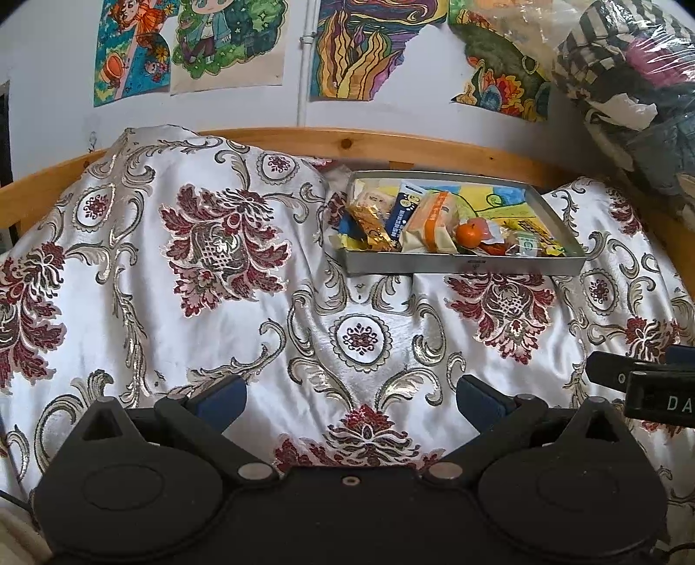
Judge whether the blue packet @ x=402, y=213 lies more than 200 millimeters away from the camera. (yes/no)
Yes
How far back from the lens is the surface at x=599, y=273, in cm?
About 38.5 centimeters
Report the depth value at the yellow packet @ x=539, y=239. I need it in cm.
About 39.3 centimeters
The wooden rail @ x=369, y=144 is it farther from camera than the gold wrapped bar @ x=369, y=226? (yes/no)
Yes
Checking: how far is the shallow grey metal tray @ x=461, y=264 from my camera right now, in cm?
About 39.3 centimeters
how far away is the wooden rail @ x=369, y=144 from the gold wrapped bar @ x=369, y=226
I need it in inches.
About 9.2 inches
